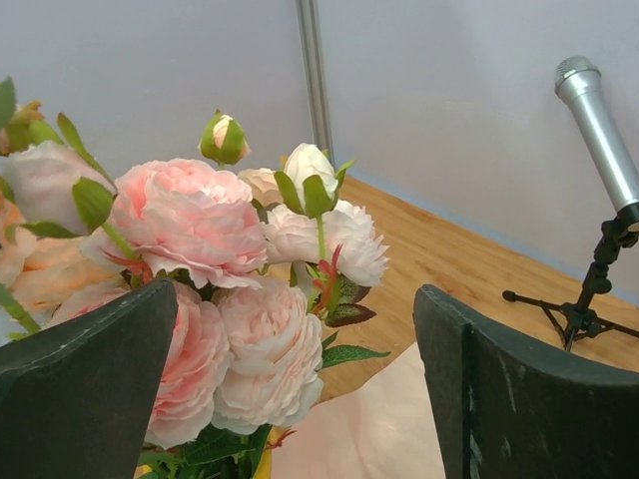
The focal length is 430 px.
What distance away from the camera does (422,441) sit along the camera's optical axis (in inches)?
21.14

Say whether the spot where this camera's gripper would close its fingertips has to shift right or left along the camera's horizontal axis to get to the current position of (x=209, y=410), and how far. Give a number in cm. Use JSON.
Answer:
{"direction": "left", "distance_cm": 3.4}

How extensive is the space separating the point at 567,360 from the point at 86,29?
2.454 ft

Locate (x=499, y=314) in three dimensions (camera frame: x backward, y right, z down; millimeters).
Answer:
(-669, 280, 117)

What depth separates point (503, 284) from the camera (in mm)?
712

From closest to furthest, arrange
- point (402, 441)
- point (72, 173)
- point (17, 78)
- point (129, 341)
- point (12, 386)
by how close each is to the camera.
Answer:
1. point (12, 386)
2. point (129, 341)
3. point (72, 173)
4. point (402, 441)
5. point (17, 78)

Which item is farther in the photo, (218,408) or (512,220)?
(512,220)

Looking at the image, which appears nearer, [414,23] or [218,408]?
[218,408]

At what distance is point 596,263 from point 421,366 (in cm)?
26.0

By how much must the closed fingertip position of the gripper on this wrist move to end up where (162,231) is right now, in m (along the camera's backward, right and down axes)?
(-0.010, -0.050, -0.020)

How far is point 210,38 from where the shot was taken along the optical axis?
2.462ft

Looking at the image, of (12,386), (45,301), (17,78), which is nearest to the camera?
(12,386)

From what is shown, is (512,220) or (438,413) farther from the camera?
(512,220)

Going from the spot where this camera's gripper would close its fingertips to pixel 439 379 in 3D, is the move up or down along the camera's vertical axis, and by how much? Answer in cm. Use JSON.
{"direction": "down", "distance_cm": 2.1}

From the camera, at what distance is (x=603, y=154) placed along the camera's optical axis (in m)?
0.469

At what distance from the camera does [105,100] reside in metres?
0.680

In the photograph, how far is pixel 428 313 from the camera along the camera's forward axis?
5.03 inches

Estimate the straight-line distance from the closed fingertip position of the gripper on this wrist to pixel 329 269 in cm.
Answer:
6.7

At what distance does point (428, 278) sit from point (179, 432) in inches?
24.73

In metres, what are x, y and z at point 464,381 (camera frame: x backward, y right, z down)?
(-0.099, 0.033, 0.033)

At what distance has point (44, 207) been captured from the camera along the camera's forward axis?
15.0 centimetres

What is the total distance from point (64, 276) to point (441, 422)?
0.542 ft

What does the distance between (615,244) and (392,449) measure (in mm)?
353

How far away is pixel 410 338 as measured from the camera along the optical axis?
65.4 cm

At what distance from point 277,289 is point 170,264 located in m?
0.057

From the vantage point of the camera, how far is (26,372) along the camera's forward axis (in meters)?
0.071

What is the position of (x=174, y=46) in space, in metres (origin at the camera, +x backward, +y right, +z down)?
(-0.716, -0.246, -0.328)
